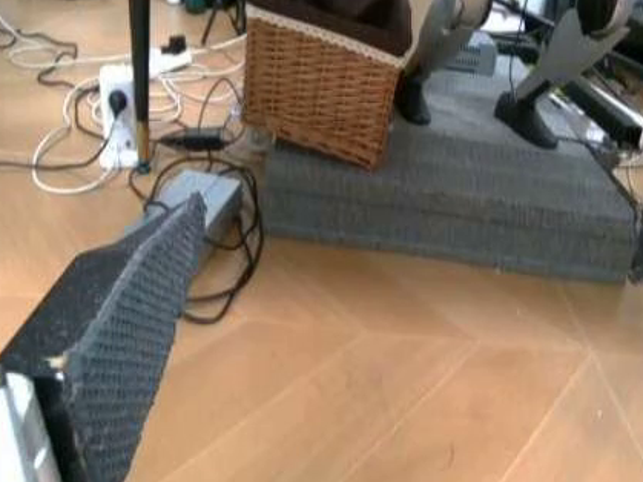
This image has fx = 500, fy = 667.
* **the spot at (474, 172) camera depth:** 40.8 in
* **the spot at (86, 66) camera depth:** 64.4 in
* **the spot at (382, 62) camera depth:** 36.1 in
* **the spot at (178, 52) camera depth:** 66.8 in
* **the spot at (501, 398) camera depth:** 29.8 in
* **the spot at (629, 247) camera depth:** 37.5 in
